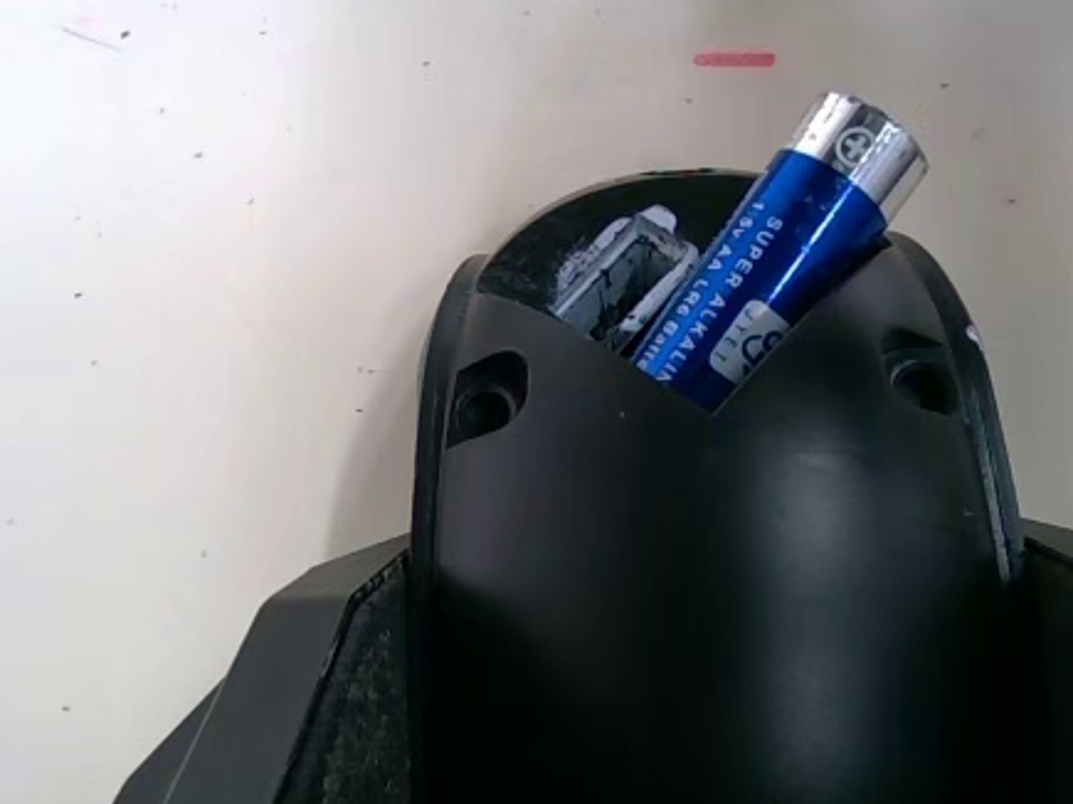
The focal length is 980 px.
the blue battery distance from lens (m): 0.09
